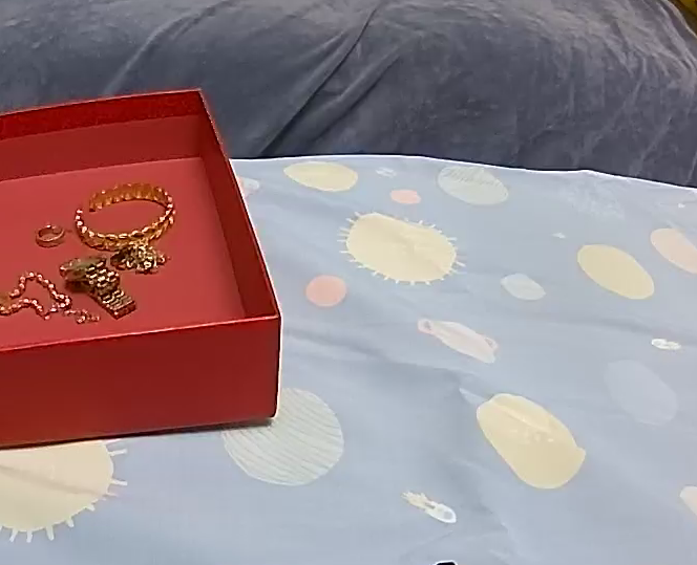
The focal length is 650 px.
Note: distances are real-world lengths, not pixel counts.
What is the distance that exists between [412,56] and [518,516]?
739 mm

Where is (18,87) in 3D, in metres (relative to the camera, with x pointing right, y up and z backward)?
(-0.402, 0.267, -0.728)

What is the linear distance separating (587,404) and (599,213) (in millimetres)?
201

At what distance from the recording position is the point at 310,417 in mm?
253

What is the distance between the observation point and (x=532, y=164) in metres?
0.929

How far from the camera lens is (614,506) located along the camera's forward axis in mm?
235

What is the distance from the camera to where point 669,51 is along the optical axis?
1.009 metres

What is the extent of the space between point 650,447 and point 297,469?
162 mm

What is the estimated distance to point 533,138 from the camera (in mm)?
919

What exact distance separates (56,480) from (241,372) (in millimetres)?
79

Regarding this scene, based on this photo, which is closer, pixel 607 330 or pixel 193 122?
pixel 607 330

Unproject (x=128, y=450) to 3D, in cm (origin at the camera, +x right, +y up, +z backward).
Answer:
(-8.1, -6.3, -22.5)

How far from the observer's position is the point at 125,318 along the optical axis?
285 mm

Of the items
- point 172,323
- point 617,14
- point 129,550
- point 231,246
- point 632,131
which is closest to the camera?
point 129,550

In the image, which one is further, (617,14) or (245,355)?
(617,14)

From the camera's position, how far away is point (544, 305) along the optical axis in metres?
0.338

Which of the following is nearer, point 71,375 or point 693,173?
point 71,375

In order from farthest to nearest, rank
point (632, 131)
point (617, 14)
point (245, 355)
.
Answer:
point (617, 14) > point (632, 131) > point (245, 355)

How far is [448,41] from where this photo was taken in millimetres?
864

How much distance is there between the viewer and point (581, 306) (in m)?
0.342

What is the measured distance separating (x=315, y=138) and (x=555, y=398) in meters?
0.630

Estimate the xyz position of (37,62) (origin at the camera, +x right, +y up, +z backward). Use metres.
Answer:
(-0.375, 0.298, -0.728)

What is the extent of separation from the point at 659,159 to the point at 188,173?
0.869 metres
